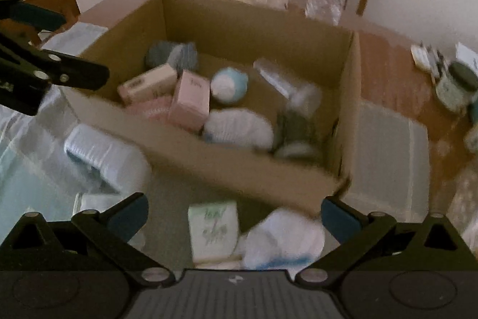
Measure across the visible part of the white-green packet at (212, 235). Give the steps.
Actual size ~ 4.5 cm
Edge pixels: (189, 238), (239, 233)
Size in the image = sqrt((239 - 189)**2 + (238 - 233)**2) = 50 px
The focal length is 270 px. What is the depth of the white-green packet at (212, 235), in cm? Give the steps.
Depth = focal length * actual size / size in the image = 270 * 4.5 / 50 = 24.3 cm
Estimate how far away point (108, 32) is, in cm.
27.9
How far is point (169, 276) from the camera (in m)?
0.06
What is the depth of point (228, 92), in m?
0.32
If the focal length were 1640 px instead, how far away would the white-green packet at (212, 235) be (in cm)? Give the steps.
Depth = focal length * actual size / size in the image = 1640 * 4.5 / 50 = 147.6 cm
